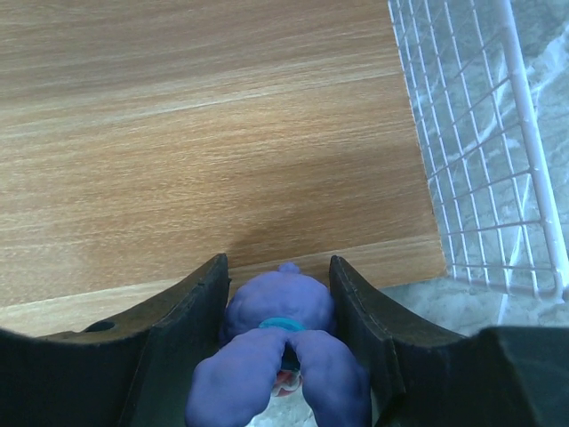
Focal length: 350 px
The distance from the gripper fingertips to the purple bunny toy at pixel (283, 313) is what? Reply in plain English.

It's 1.7 inches.

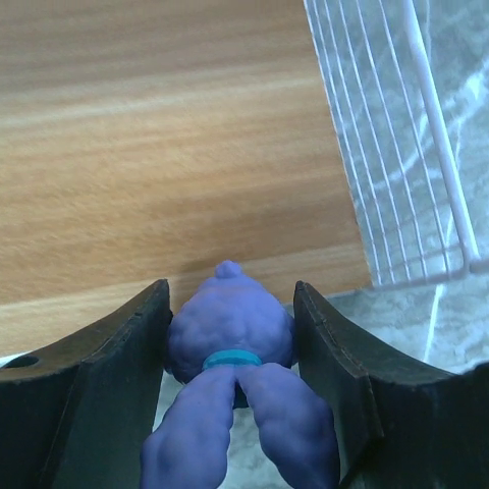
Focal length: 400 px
The distance from the gripper fingertips to the purple figurine at pixel (230, 335) is what? Reply in plain English.

It's 1.5 inches.

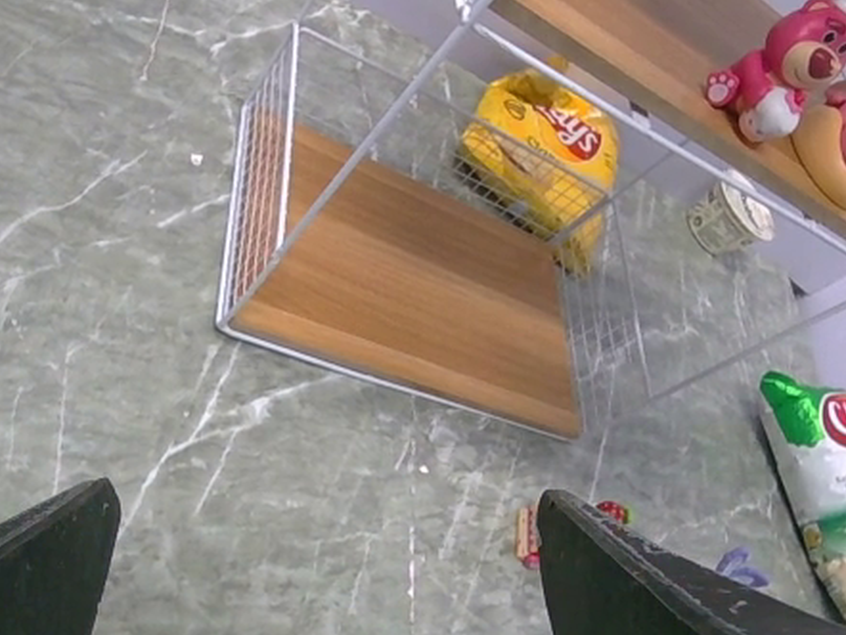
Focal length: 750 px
The distance from the gripper fingertips to the bear at pixel (791, 79) is what? Reply in plain English.

It's 12.2 inches.

